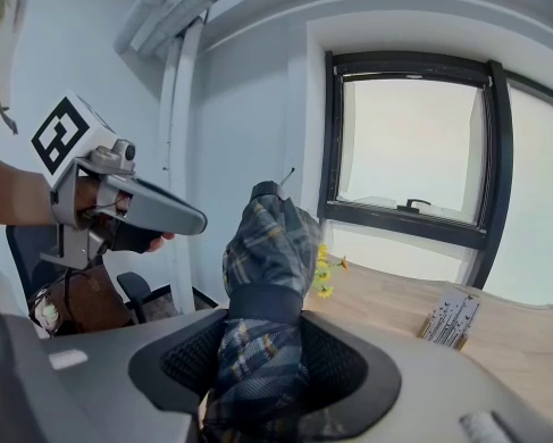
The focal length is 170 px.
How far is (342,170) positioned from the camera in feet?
2.962

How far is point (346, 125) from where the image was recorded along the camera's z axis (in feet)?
2.753

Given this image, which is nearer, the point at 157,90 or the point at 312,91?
the point at 312,91

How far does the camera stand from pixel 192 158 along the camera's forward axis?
3.342 ft

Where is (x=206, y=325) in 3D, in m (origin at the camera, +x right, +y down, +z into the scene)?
(-0.033, 0.049, 0.069)

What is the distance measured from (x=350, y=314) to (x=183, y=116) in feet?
3.576

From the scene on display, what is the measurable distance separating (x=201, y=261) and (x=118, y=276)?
0.671 m

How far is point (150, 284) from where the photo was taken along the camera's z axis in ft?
3.819

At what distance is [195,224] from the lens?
159 mm

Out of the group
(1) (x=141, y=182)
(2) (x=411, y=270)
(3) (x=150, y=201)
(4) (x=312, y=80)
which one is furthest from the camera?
(2) (x=411, y=270)

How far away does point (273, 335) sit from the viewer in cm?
7.3

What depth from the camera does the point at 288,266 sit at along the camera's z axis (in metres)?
0.096

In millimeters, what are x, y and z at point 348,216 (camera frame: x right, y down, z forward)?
(375, -28, 868)

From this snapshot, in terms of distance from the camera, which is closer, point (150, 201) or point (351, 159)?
point (150, 201)

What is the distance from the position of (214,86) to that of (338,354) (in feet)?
4.043

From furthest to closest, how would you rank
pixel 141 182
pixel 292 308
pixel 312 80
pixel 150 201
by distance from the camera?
pixel 312 80 > pixel 141 182 > pixel 150 201 > pixel 292 308

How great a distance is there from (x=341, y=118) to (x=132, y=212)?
3.215 ft

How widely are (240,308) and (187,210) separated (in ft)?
0.352

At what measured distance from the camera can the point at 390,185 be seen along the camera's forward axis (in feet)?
2.612

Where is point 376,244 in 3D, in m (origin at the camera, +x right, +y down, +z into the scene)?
(0.534, 0.121, 0.844)

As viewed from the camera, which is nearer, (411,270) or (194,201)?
(411,270)

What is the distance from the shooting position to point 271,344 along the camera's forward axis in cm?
7.0

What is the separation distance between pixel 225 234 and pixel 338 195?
0.687 m
